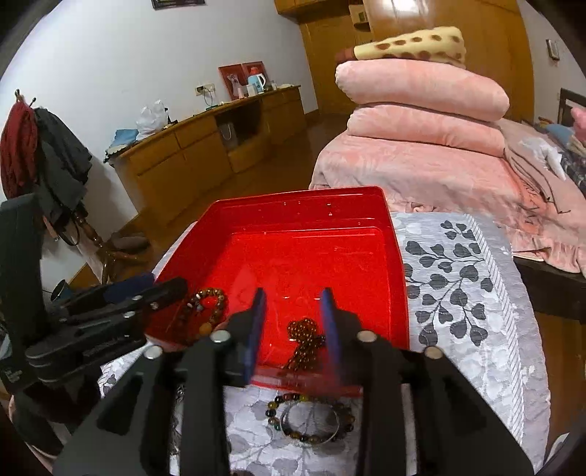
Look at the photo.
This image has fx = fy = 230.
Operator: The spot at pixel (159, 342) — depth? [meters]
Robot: approx. 0.174m
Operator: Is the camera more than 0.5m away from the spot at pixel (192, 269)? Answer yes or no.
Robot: no
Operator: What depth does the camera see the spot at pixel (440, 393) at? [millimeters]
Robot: approx. 46mm
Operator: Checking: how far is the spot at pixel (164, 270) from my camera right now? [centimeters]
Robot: approx. 22.9cm
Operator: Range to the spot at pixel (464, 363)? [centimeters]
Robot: approx. 13.9cm
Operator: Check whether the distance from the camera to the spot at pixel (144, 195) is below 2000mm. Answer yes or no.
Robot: yes
